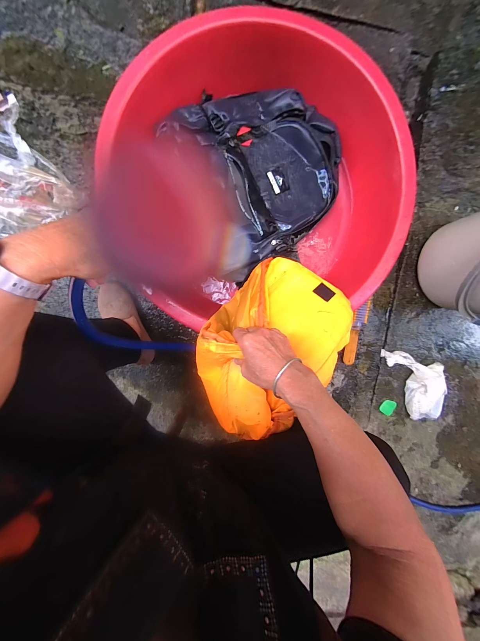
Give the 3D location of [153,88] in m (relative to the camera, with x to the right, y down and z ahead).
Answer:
(-0.179, -0.478, 0.492)

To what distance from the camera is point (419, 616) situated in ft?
0.629

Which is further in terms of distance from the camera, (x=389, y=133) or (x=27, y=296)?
(x=389, y=133)

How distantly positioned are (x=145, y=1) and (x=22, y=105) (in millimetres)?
432

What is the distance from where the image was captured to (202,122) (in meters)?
0.574

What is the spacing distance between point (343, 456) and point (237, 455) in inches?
9.92

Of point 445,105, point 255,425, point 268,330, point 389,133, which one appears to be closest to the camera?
point 268,330

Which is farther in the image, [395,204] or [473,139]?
[473,139]

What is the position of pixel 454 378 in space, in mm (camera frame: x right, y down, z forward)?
(665, 179, 741)

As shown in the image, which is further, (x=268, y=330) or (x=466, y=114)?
(x=466, y=114)

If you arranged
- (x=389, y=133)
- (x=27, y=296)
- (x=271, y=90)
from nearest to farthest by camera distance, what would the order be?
(x=27, y=296), (x=389, y=133), (x=271, y=90)

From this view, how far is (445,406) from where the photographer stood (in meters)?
0.746

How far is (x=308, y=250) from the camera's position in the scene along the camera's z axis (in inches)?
25.91

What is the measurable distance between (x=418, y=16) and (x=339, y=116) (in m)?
0.450

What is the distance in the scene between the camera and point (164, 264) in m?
0.605

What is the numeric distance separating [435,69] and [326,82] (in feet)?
1.250

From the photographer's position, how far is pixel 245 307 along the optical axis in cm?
44.7

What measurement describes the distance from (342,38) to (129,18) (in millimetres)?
582

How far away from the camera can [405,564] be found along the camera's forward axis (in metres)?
0.218

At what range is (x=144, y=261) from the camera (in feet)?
1.920

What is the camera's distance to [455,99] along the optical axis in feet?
2.193

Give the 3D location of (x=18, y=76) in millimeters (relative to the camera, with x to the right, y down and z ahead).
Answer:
(-605, -668, 653)

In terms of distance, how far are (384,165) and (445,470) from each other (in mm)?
933
